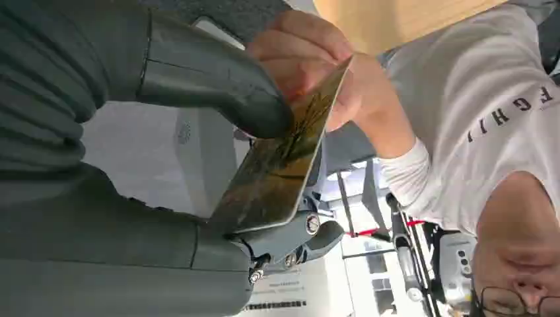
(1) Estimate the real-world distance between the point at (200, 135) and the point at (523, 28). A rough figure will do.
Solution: 3 ft
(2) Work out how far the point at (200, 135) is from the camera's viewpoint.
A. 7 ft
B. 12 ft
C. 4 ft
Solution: C
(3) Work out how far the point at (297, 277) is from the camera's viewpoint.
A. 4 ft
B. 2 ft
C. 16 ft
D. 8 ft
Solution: C
